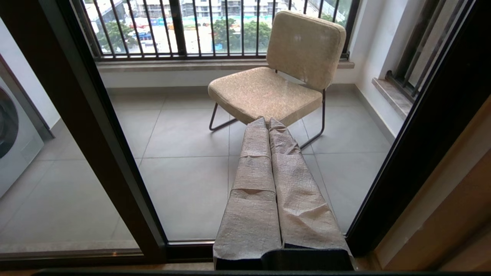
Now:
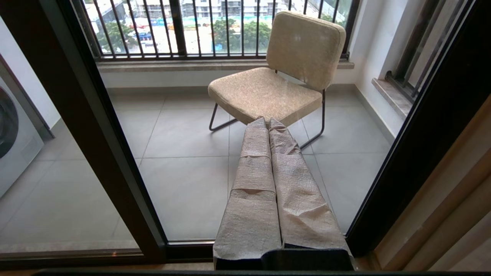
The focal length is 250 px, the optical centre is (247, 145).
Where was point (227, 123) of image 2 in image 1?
[227, 123]
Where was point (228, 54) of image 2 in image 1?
[228, 54]
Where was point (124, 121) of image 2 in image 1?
[124, 121]
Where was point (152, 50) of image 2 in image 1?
[152, 50]
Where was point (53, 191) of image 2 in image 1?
[53, 191]
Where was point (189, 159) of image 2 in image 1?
[189, 159]
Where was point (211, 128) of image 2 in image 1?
[211, 128]
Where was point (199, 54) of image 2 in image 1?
[199, 54]
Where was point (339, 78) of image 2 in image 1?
[339, 77]
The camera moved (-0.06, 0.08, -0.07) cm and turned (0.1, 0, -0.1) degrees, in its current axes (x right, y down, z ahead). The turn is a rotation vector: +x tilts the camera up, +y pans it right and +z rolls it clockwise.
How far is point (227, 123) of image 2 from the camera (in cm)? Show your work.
Same point in image 1: (227, 123)
Lens distortion: small
Corrected for the turn = (227, 123) rotated by (-0.1, 0, 0.1) degrees = (227, 123)
Parallax in x = 227 - 227 = 0 px, too small to triangulate
Depth by eye: about 196.6 cm
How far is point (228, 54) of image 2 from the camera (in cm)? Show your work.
Same point in image 1: (228, 54)
Lens distortion: small
Corrected for the turn = (228, 54) rotated by (-0.1, 0, 0.1) degrees = (228, 54)
Parallax in x = 228 - 228 = 0 px, too small to triangulate
Depth by eye: about 217.6 cm
